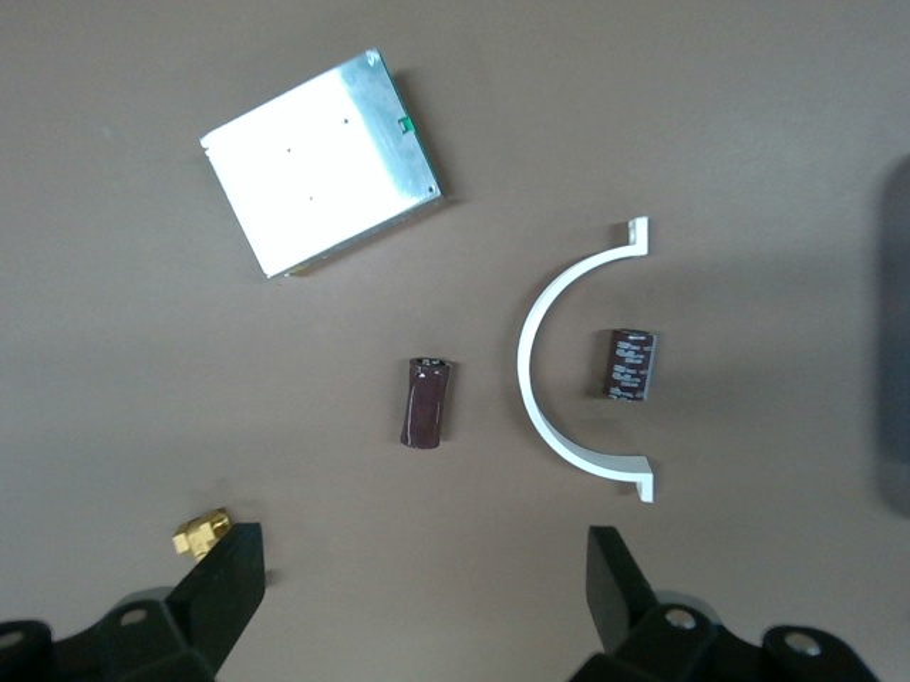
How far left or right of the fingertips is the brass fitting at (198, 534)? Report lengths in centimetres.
Something like 19.2 centimetres to the left.
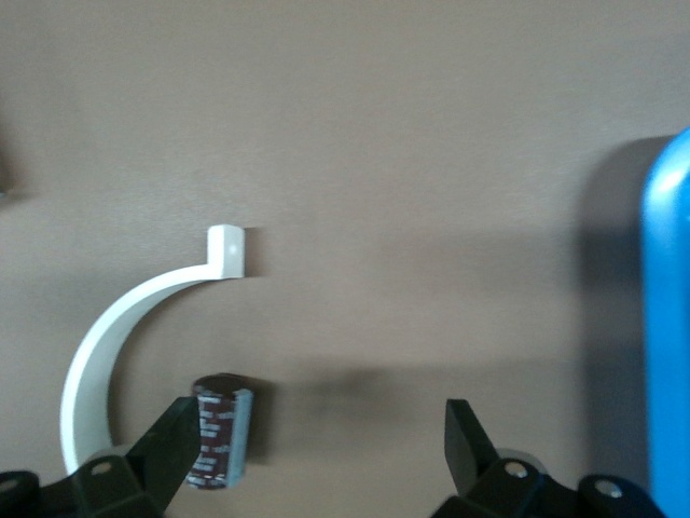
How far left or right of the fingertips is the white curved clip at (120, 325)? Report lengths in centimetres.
Something like 10.3 centimetres to the left.
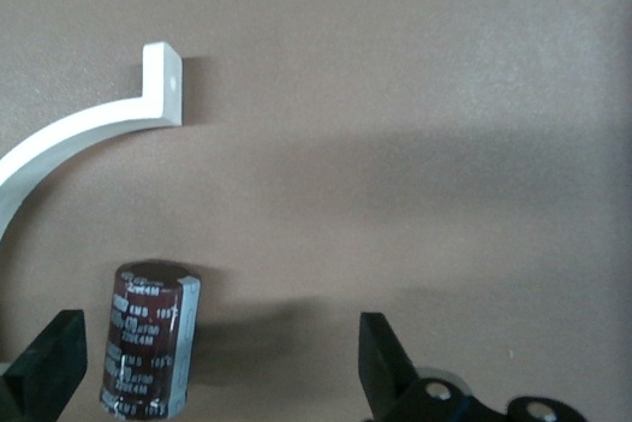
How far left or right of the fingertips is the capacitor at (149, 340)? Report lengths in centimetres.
Something like 2.2 centimetres to the left.
